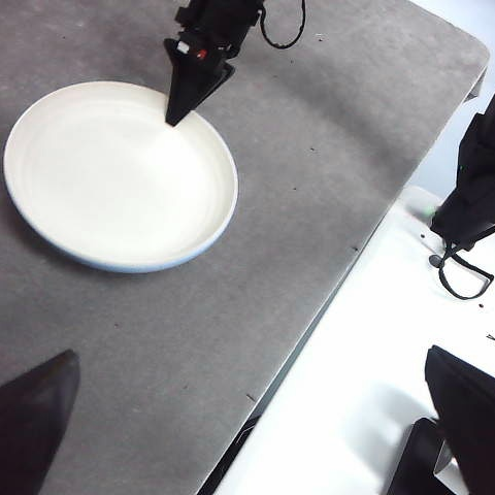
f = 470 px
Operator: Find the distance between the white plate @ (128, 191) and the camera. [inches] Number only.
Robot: 19.4
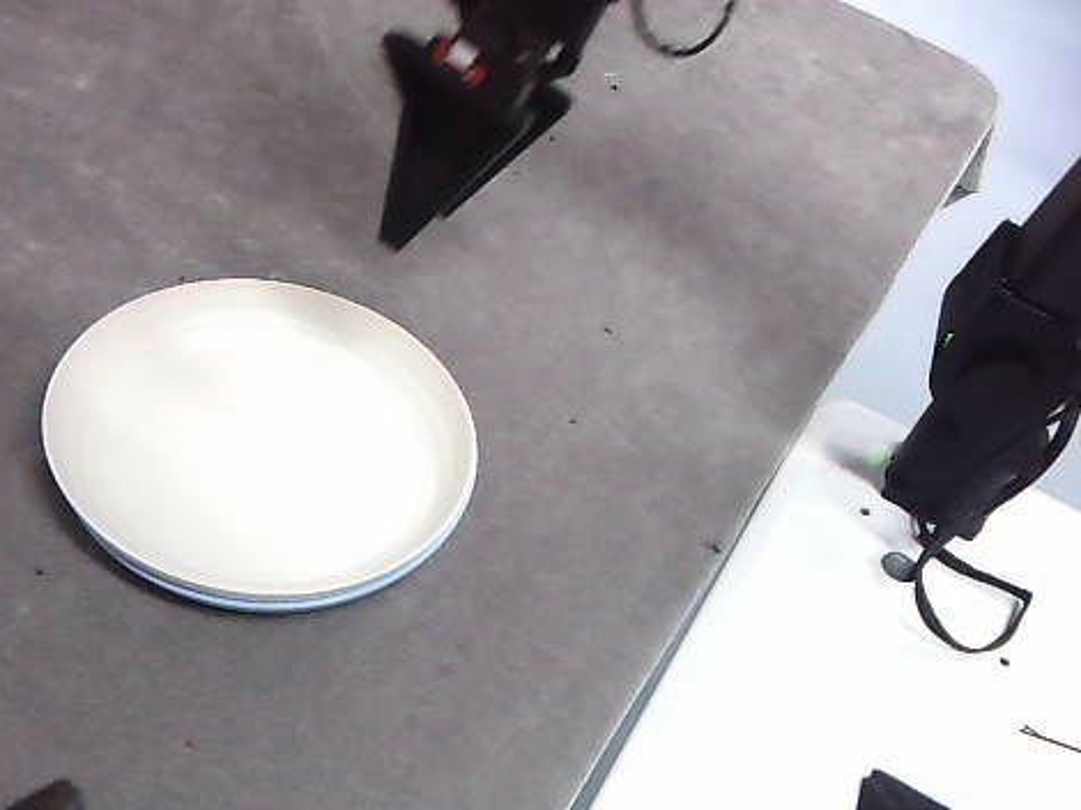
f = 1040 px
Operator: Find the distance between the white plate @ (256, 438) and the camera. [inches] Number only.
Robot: 20.8
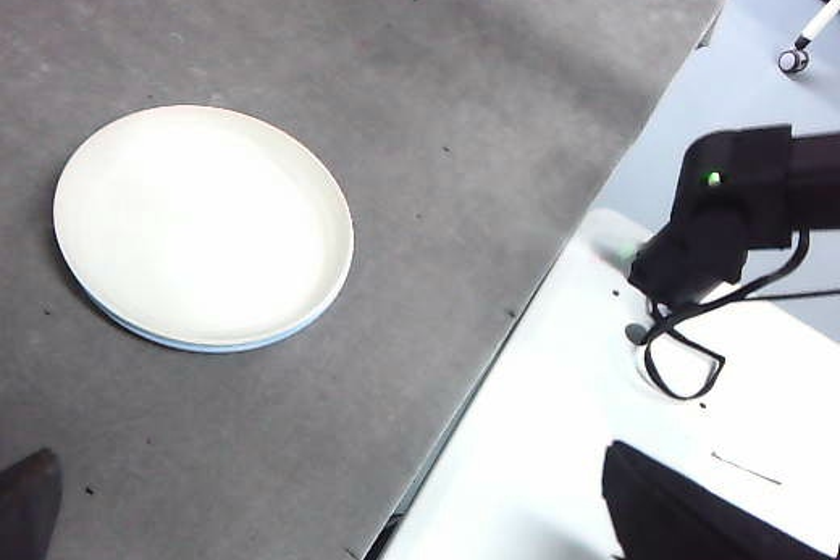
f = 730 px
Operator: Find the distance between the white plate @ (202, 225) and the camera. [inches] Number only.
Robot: 20.8
